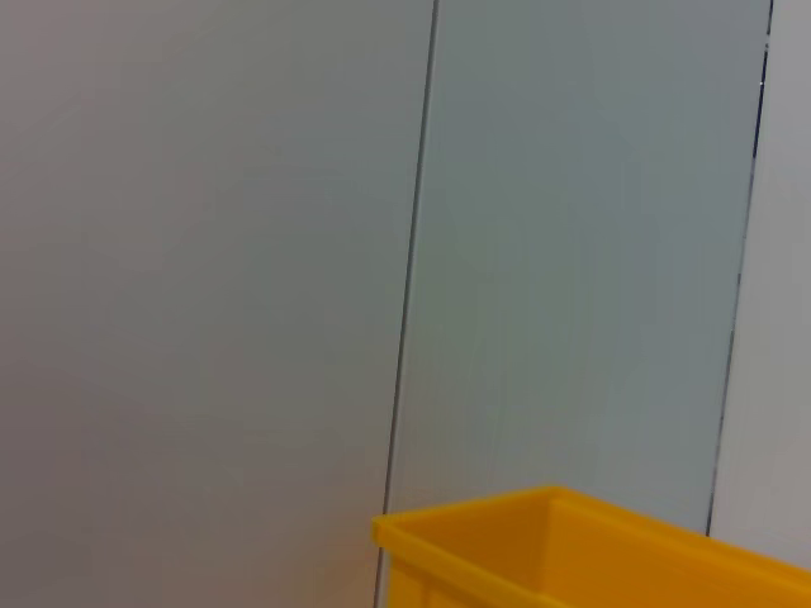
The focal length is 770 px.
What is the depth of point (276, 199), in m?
0.368
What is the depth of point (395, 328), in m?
0.428
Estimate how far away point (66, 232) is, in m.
0.308
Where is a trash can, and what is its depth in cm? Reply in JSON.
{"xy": [550, 547], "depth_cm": 43.9}
